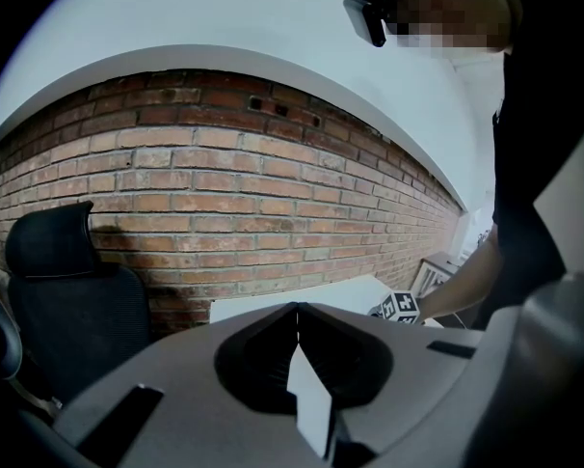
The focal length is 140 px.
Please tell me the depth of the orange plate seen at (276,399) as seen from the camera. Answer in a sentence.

I can't tell, because I don't see any orange plate.

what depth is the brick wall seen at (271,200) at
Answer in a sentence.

Its depth is about 43.6 centimeters.

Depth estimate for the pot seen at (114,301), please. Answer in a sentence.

I can't answer that: there isn't a pot in the photo.

